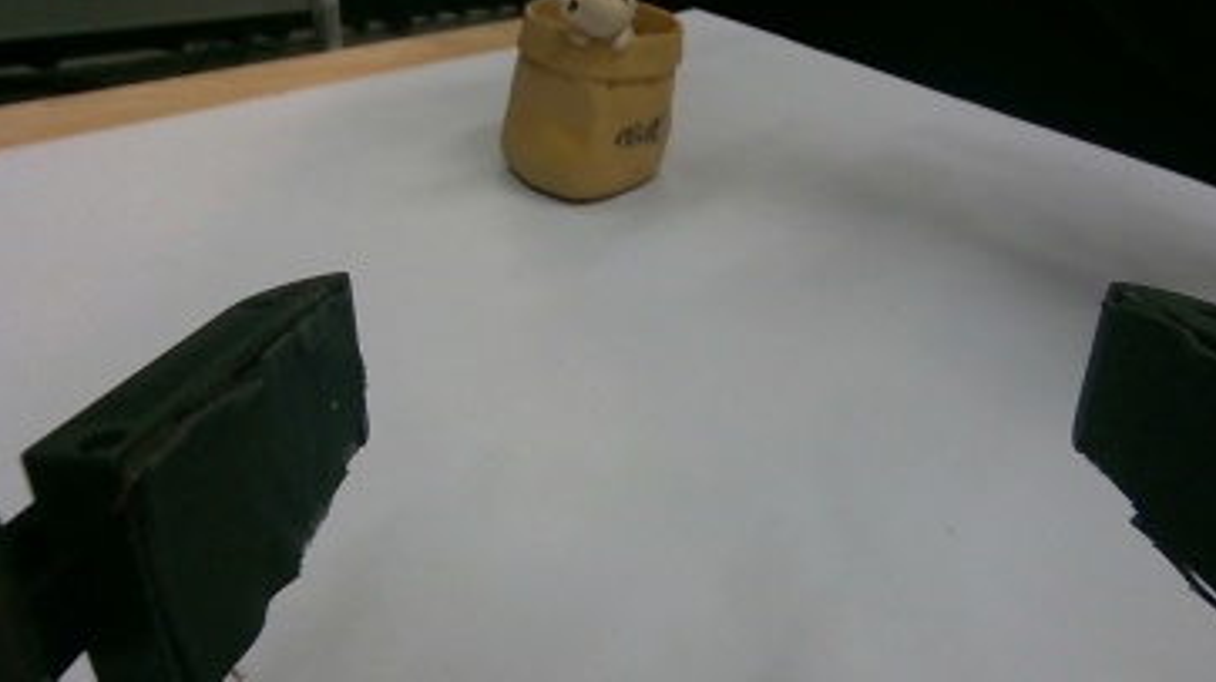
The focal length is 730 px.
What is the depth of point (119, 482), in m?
0.053
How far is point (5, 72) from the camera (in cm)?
167.3
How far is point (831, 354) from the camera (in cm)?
27.8
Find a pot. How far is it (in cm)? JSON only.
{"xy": [589, 102], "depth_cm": 31.9}
